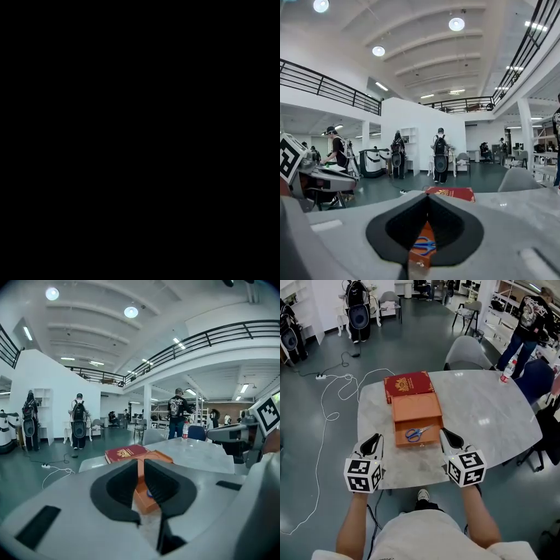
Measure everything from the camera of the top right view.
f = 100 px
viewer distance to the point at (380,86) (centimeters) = 645.0
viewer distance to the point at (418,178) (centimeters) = 300.3
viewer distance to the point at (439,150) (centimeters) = 253.3
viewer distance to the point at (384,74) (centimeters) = 543.8
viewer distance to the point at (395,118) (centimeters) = 444.8
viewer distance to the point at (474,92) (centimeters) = 714.1
